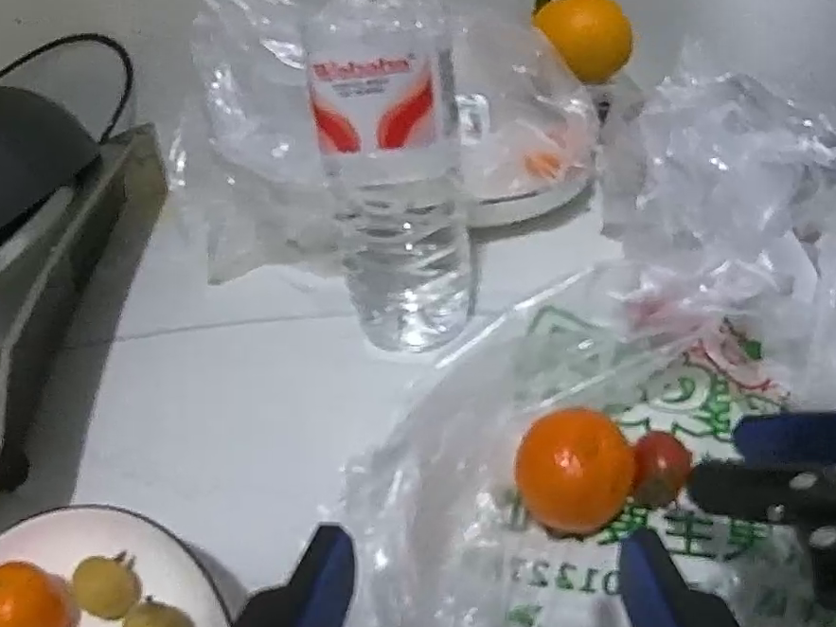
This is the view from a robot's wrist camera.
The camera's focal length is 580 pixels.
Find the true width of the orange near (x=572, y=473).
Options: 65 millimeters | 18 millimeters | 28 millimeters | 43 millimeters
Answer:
43 millimeters
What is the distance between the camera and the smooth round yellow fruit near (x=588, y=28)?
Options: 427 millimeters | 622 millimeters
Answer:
427 millimeters
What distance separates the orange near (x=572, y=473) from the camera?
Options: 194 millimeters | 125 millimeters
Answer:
194 millimeters
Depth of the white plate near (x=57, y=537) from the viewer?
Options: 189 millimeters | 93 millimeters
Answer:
189 millimeters
